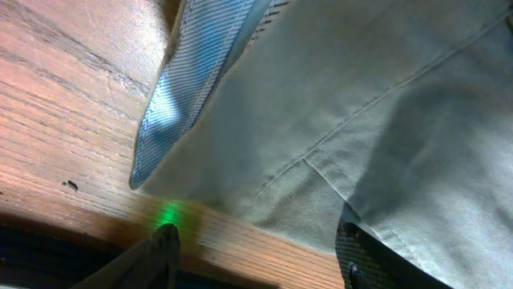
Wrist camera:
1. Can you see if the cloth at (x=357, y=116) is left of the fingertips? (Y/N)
N
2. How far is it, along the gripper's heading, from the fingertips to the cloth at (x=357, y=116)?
1.0 cm
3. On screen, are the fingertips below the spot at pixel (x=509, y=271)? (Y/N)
N
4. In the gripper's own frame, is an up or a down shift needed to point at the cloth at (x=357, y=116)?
up
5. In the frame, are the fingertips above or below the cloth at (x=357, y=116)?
below
